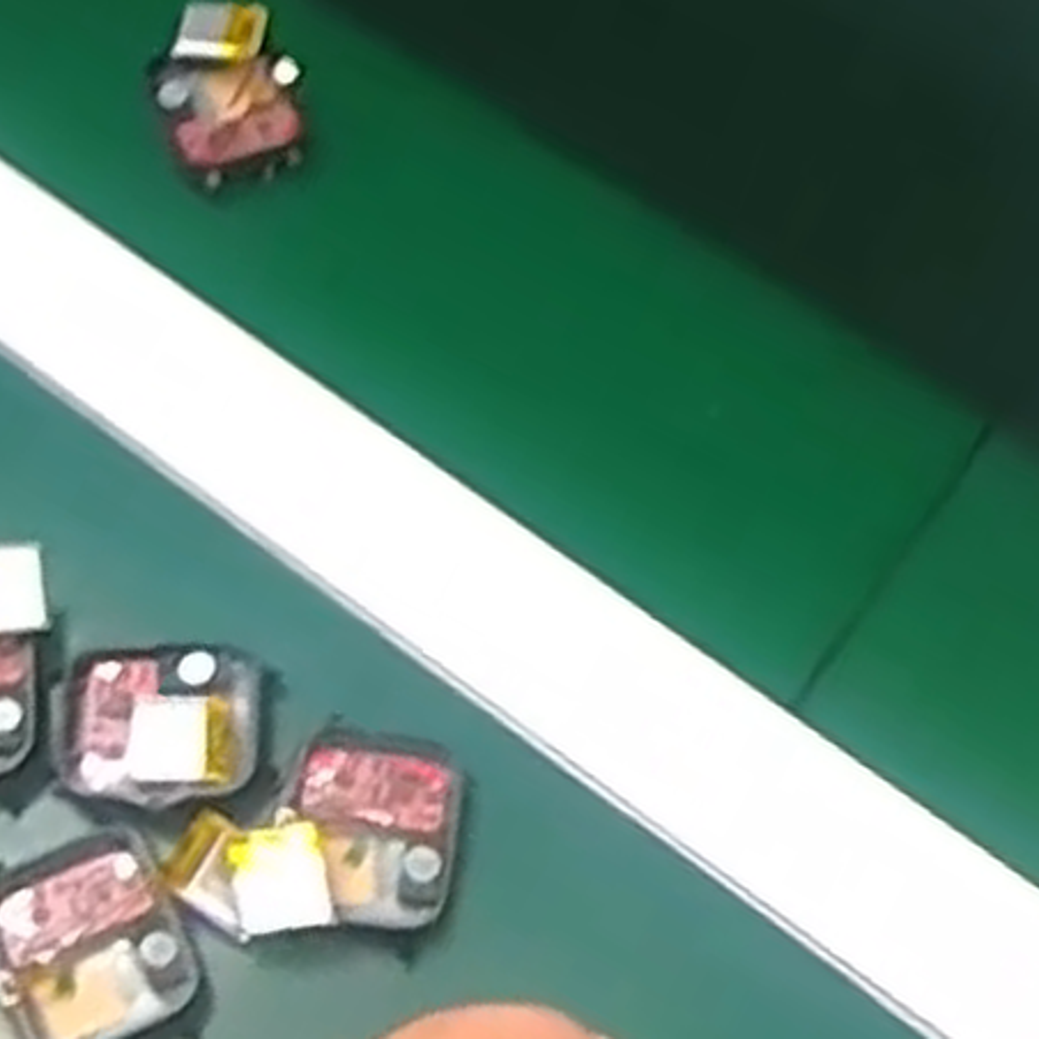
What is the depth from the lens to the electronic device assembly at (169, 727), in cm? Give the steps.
Opposite edges: (49, 727), (261, 727)
Real size across the line of sight ≈ 4.5 cm
Size in pixels = 261 − 49 = 212 px
Focal length ≈ 1770 px
Distance from the camera = focal length × real size / size in pixels = 1770 × 4.5 / 212 = 37.6 cm
